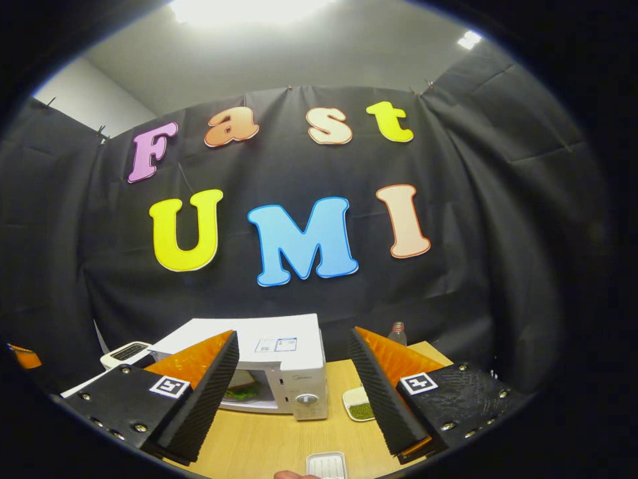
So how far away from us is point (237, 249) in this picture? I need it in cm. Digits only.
66.0
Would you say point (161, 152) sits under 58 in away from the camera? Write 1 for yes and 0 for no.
1
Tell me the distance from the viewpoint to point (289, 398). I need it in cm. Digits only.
30.0
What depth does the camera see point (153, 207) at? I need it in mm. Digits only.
611
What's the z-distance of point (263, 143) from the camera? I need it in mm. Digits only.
707
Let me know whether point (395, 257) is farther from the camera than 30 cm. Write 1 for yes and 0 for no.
1
